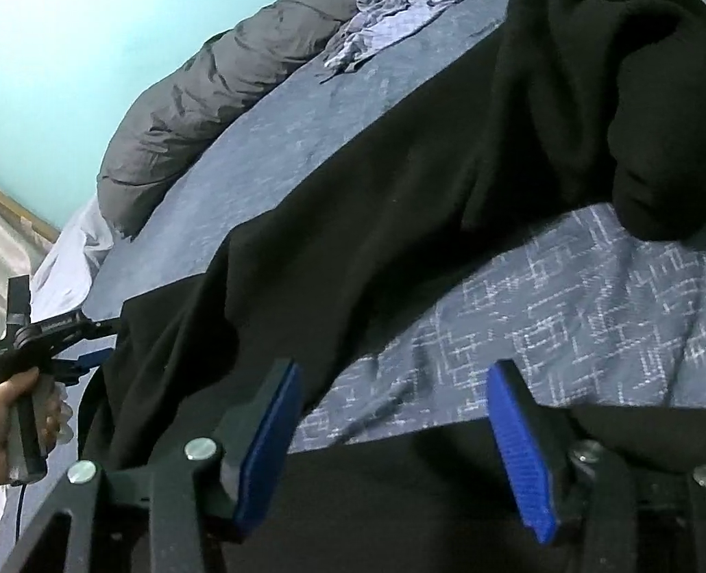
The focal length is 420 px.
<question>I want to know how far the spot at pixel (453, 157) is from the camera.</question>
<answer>Approximately 7.3 in.</answer>
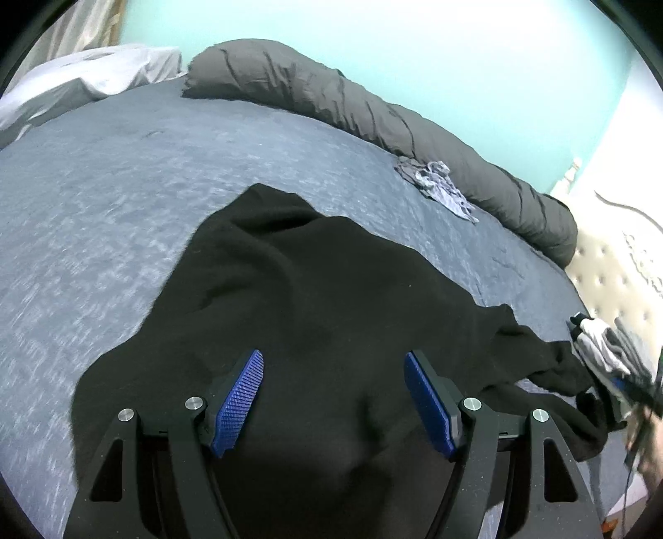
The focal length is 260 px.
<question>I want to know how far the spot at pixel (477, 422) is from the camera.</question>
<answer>Approximately 2.4 in.</answer>
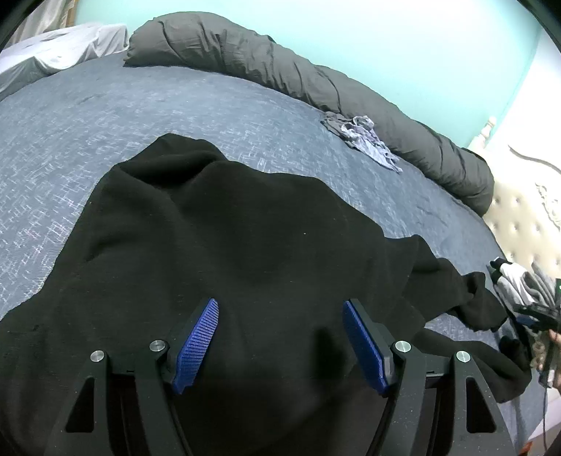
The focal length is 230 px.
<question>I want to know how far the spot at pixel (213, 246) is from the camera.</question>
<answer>Approximately 5.8 in.</answer>
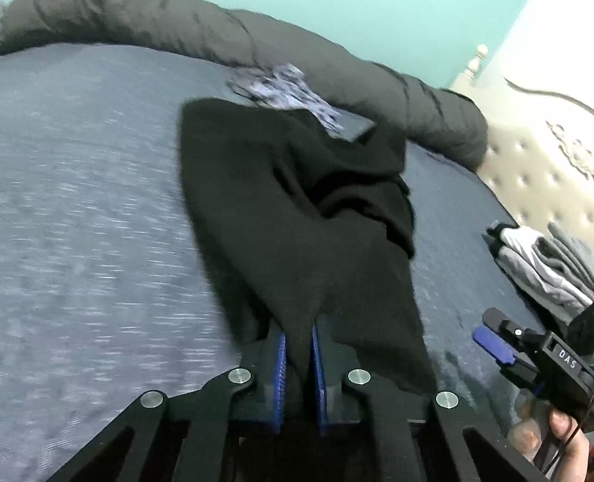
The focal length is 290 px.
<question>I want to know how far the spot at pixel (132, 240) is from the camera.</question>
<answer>Approximately 8.8 in.</answer>
